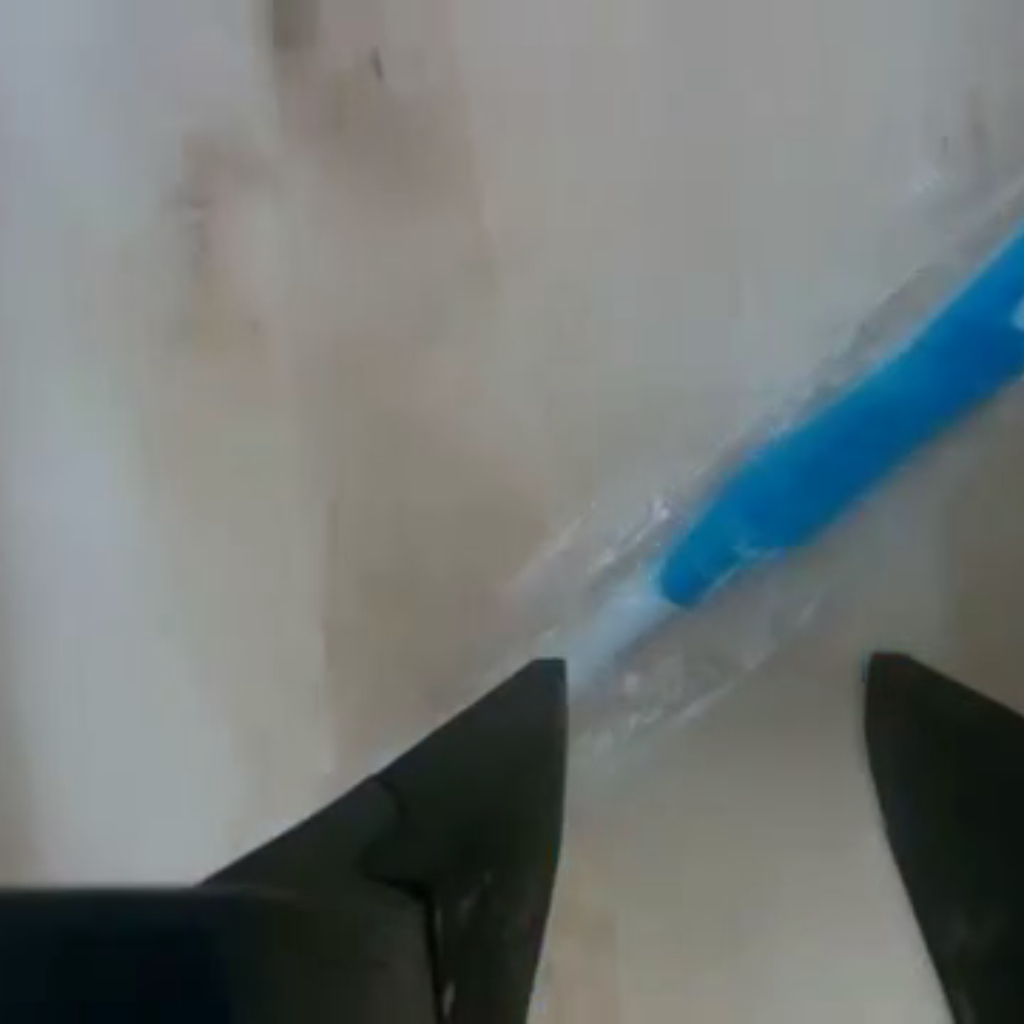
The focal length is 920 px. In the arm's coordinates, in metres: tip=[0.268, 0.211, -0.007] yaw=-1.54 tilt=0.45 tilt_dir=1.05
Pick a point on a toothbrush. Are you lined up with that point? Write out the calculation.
Toothbrush: at (923, 428)
Going straight down, the gripper lands at: (743, 667)
Gap right in the picture ≈ 0.021 m
Gap up in the picture ≈ 0.029 m
Picture right, in the arm's axes = (cos(yaw), sin(yaw)) = (cos(-1.54), sin(-1.54)) = (0.031, -1.000)
Picture up, in the arm's axes = (-sin(yaw), cos(yaw)) = (1.000, 0.031)
Move = gap right × picture right + gap up × picture up = 0.021 × (0.031, -1.000) + 0.029 × (1.000, 0.031) = (0.030, -0.020) m
Target = tip + move = (0.268, 0.211) + (0.030, -0.020) = (0.298, 0.191) m
Length of the move = √(0.030² + (-0.020)²) = 0.036 m
Lined up (within 0.02 m)? 0.036 ≥ 0.02, so no
